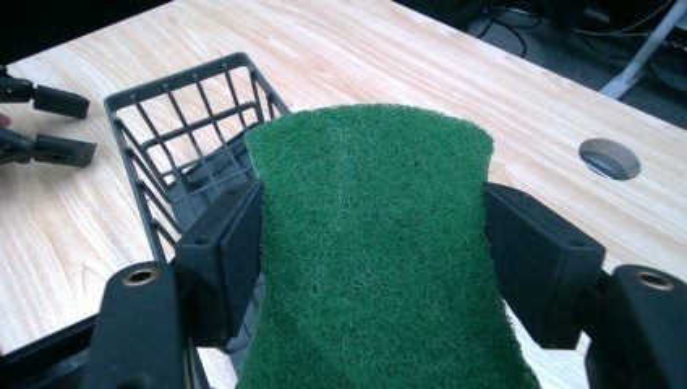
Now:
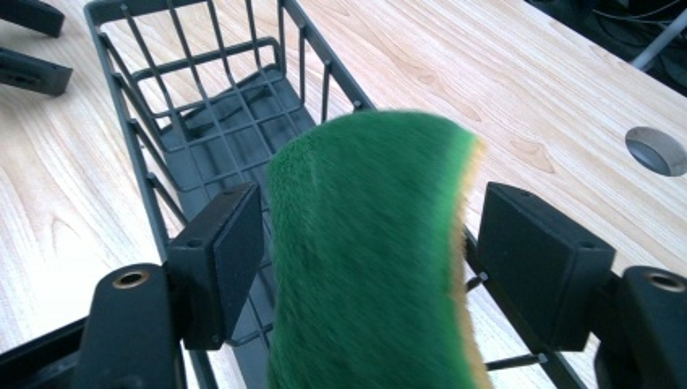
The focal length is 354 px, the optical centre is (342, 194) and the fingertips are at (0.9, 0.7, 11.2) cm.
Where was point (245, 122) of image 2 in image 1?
[234, 172]
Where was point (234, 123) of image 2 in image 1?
[226, 174]
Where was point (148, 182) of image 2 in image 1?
[152, 226]
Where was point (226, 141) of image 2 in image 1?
[218, 190]
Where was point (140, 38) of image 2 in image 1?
[146, 117]
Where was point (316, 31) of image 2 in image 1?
[278, 97]
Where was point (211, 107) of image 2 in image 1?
[206, 163]
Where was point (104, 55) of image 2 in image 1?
[118, 134]
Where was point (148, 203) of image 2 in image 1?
[152, 243]
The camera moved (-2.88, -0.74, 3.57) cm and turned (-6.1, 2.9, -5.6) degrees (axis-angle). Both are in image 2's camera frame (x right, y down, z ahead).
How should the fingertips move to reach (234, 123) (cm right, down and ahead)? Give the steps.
Same point in image 1: (226, 174)
Lens distortion: small
Without the rotation = (226, 174) rotated by (6.1, -2.9, 5.6) degrees = (209, 123)
Disparity in x = 209 - 234 = -25 px
Pixels from centre = 209 - 342 = -133 px
Depth = (focal length * move right - pixels from centre * move ahead) / disparity = (354 * (-2.88) - (-133) * 3.57) / (-25) = (-1019.52 - (-474.81)) / (-25) = -544.71 / (-25) = 21.8 cm
Right of the camera = (x - centre x) * depth / focal length = (234 - 342) * 21.8 / 354 = -6.7 cm
Down from the camera = (y - centre y) * depth / focal length = (123 - 194) * 21.8 / 354 = -4.4 cm
Offset = (right, down, depth) - fingertips = (-6.7, -4.4, 21.8) - (0.9, 0.7, 11.2) = (-7.6, -5.1, 10.6) cm
Would the fingertips close on that exact spot? no
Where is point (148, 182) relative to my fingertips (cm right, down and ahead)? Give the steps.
Same point in image 1: (152, 226)
Lens distortion: small
Without the rotation = (152, 226) rotated by (6.1, -2.9, 5.6) degrees = (128, 169)
Disparity in x = 128 - 148 = -20 px
Pixels from centre = 128 - 342 = -214 px
Depth = (focal length * move right - pixels from centre * move ahead) / disparity = (354 * (-2.88) - (-214) * 3.57) / (-20) = (-1019.52 - (-763.98)) / (-20) = -255.54 / (-20) = 12.8 cm
Right of the camera = (x - centre x) * depth / focal length = (148 - 342) * 12.8 / 354 = -7.0 cm
Down from the camera = (y - centre y) * depth / focal length = (182 - 194) * 12.8 / 354 = -0.4 cm
Offset = (right, down, depth) - fingertips = (-7.0, -0.4, 12.8) - (0.9, 0.7, 11.2) = (-7.9, -1.1, 1.6) cm
Would the fingertips close on that exact spot? no
